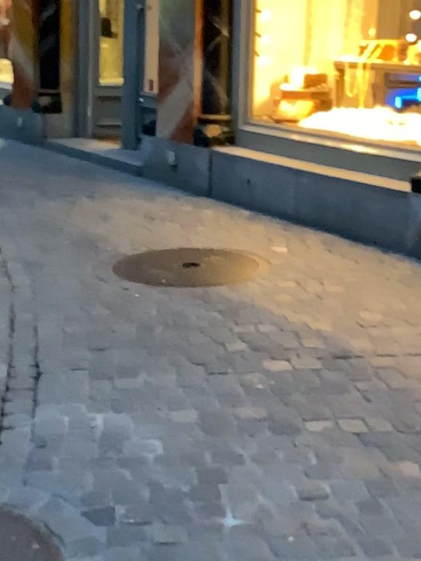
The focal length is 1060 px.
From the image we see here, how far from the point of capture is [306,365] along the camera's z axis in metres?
3.82

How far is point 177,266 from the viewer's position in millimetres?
4942

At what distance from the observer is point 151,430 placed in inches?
129

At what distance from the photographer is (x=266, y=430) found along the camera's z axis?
3.30 metres

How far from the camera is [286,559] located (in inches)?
102

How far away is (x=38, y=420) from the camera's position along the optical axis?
11.0ft
